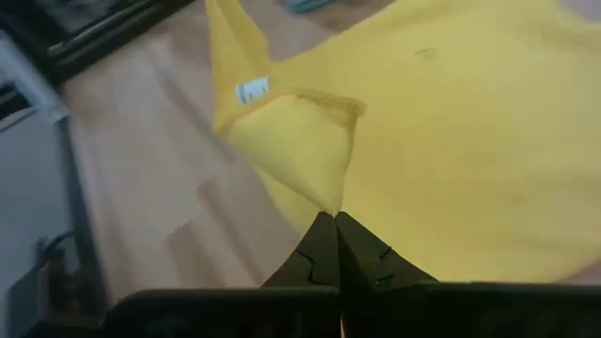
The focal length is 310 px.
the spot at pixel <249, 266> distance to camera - 22 cm
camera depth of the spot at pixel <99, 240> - 27 cm
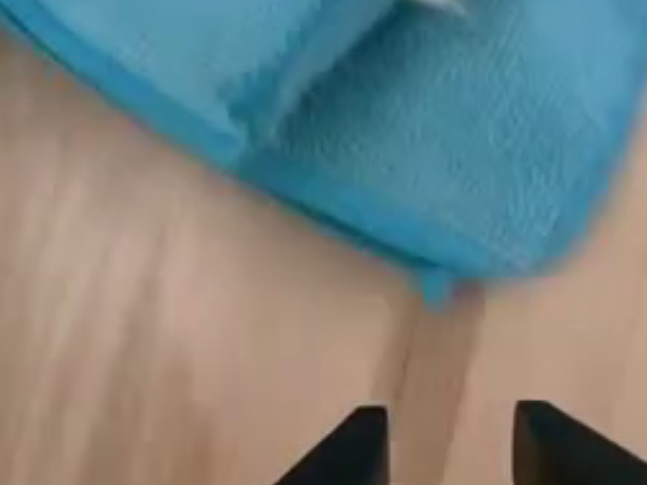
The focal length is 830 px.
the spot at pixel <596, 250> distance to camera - 15 cm
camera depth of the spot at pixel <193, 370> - 15 cm
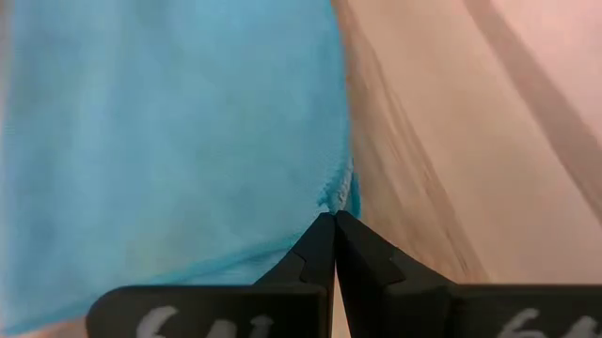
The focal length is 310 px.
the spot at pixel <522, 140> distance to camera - 12 cm
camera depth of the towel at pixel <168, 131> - 15 cm
